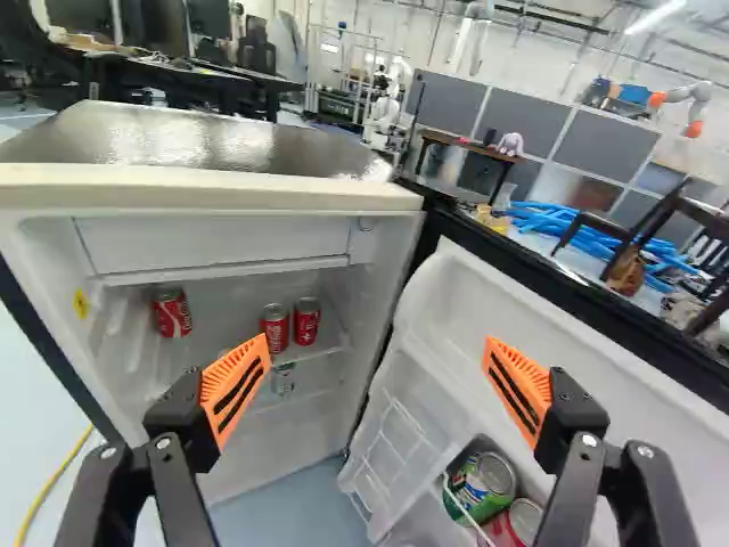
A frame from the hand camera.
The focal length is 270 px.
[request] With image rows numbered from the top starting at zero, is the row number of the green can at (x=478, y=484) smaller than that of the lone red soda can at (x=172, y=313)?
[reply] no
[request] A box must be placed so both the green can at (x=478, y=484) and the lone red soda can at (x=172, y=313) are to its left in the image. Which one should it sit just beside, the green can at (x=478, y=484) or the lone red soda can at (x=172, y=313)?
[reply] the green can
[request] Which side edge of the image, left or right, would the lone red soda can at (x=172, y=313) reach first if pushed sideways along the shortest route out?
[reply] left
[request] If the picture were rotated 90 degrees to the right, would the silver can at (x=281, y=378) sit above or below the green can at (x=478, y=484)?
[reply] above
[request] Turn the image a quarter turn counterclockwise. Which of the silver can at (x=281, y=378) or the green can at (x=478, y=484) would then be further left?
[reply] the silver can
